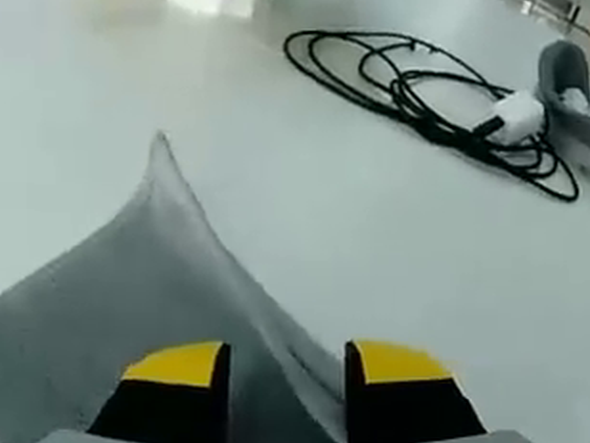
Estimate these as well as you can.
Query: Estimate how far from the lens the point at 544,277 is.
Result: approx. 22.8 centimetres
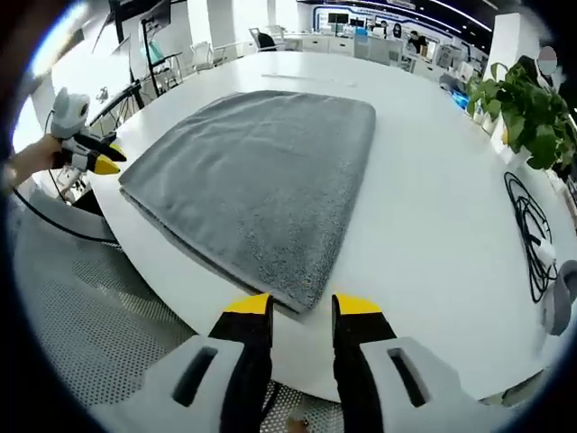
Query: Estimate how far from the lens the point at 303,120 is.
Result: approx. 28.6 centimetres
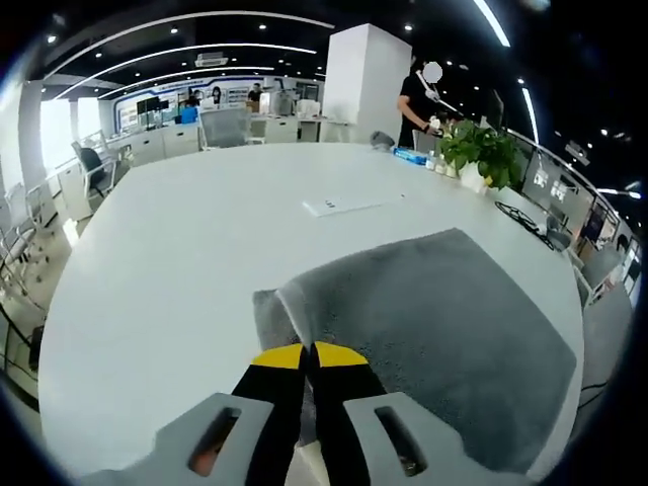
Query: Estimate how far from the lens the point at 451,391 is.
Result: approx. 11.8 centimetres
